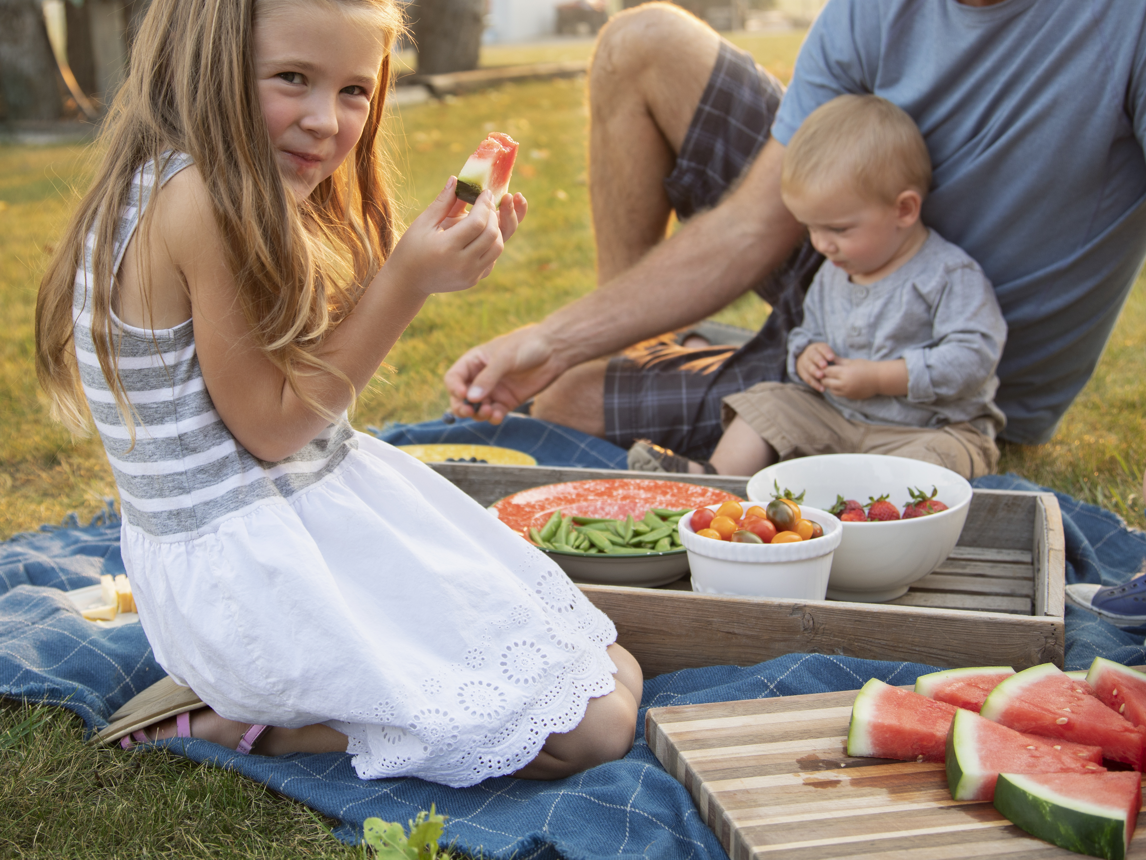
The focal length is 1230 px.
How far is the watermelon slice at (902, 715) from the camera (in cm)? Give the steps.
Edges: (852, 713), (946, 739)
Real size ≈ 14.5 cm
Size in pixels = sqrt((946 - 852)^2 + (739 - 713)^2) = 98 px
Distance = focal length * real size / size in pixels = 1230 * 14.5 / 98 = 182.0 cm
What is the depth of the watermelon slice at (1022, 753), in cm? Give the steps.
Edges: (950, 727), (1105, 771)
Real size ≈ 22.4 cm
Size in pixels = sqrt((1105 - 950)^2 + (771 - 727)^2) = 161 px
Distance = focal length * real size / size in pixels = 1230 * 22.4 / 161 = 171.1 cm
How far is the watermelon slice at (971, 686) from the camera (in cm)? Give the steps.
Edges: (919, 676), (1009, 676)
Real size ≈ 14.1 cm
Size in pixels = 1009 - 919 = 90 px
Distance = focal length * real size / size in pixels = 1230 * 14.1 / 90 = 192.7 cm
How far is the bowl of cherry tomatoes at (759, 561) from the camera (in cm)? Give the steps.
Edges: (679, 534), (841, 534)
Real size ≈ 29.8 cm
Size in pixels = 841 - 679 = 162 px
Distance = focal length * real size / size in pixels = 1230 * 29.8 / 162 = 226.3 cm
